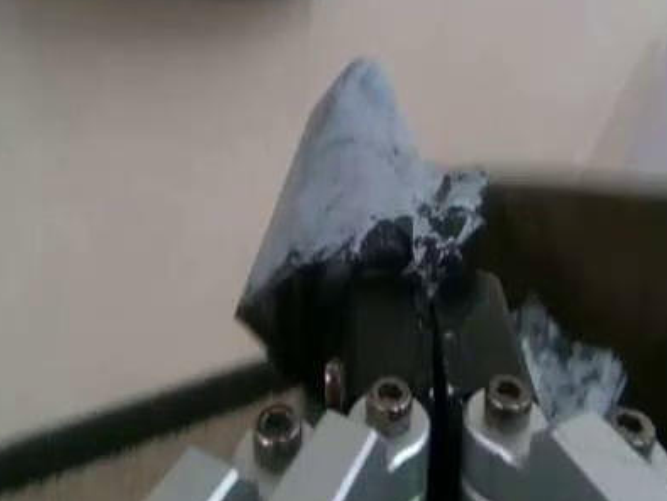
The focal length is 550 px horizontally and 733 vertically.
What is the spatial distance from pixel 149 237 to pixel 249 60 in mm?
162

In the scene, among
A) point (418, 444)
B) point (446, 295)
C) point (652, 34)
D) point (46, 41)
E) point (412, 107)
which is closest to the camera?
point (418, 444)

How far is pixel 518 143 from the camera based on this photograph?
2.641 feet

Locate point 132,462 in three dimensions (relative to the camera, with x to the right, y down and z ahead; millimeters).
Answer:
(-222, 177, 617)

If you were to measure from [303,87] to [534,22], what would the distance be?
34.3 centimetres

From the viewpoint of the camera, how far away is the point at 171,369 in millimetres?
633

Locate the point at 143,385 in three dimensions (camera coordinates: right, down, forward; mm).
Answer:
(-211, 112, 620)

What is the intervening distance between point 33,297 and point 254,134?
0.762 feet

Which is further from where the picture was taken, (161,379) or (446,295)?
(161,379)

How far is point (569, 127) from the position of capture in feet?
2.82

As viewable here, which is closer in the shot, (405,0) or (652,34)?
(405,0)

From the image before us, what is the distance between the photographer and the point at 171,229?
1.825 ft

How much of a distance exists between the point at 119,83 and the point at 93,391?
0.843 ft

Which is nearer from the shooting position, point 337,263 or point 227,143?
point 337,263

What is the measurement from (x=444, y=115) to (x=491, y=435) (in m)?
0.64

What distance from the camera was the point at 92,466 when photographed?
603 mm

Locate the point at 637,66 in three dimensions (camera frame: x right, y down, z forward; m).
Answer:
(0.509, -0.231, 0.888)

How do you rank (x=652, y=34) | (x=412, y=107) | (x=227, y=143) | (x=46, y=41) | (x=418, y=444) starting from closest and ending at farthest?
(x=418, y=444) < (x=46, y=41) < (x=227, y=143) < (x=412, y=107) < (x=652, y=34)

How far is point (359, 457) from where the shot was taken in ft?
0.26

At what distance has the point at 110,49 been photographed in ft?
1.49

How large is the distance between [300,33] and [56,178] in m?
0.24

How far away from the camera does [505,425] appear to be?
8.9 cm

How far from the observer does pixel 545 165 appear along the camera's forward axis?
866 mm
